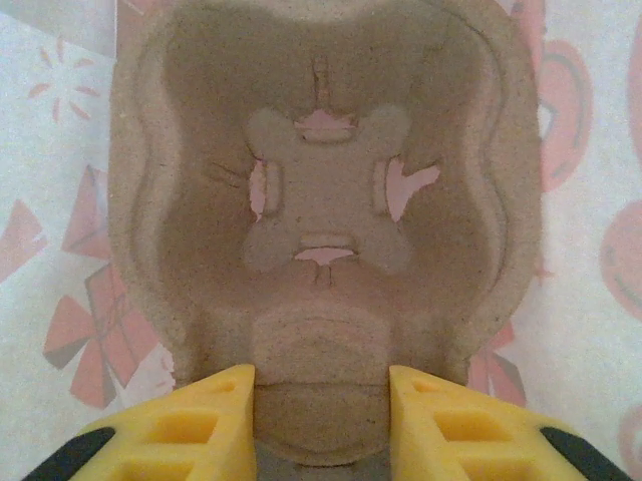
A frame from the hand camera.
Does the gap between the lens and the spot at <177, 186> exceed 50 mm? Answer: Yep
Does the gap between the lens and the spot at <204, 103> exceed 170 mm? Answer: Nope
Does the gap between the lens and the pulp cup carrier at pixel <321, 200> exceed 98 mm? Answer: Yep
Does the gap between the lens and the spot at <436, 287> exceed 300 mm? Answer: Nope
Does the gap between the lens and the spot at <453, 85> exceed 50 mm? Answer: Yep
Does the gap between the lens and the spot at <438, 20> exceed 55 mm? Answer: Yep
